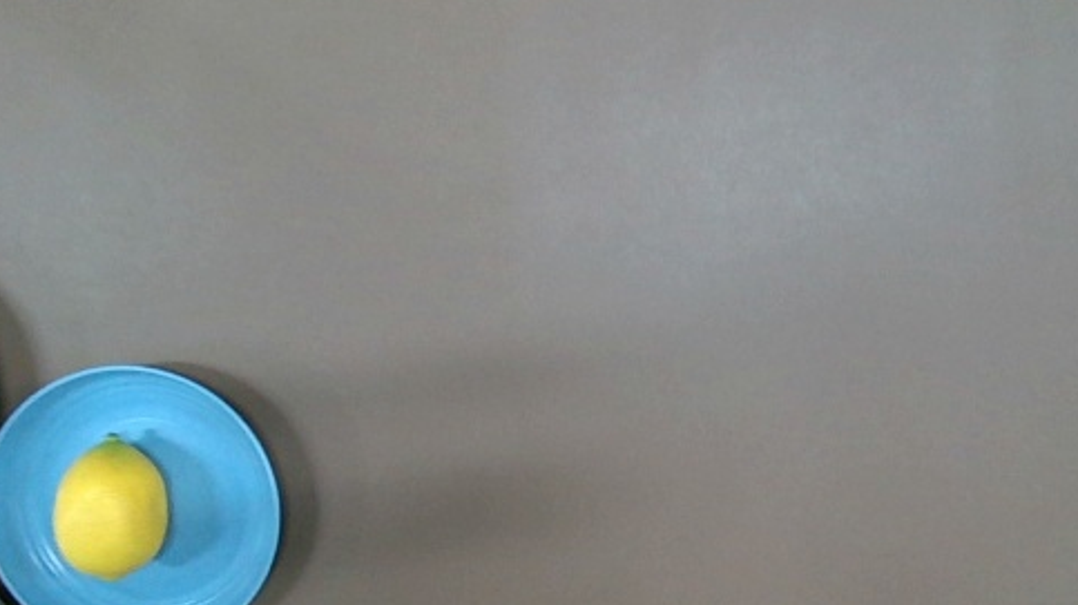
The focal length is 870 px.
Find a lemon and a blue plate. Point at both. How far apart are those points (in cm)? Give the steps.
Lemon: at (110, 507), depth ≈ 53.6 cm
Blue plate: at (204, 458), depth ≈ 59.2 cm
Difference across the image ≈ 3.9 cm
Depth difference = 59.2 - 53.6 = 5.6 cm
Straight-line distance = sqrt(difference across the image^2 + depth difference^2) = sqrt(3.9^2 + 5.6^2) = 6.8 cm
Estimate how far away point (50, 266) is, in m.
0.58
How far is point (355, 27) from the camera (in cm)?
57.0
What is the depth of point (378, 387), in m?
0.60
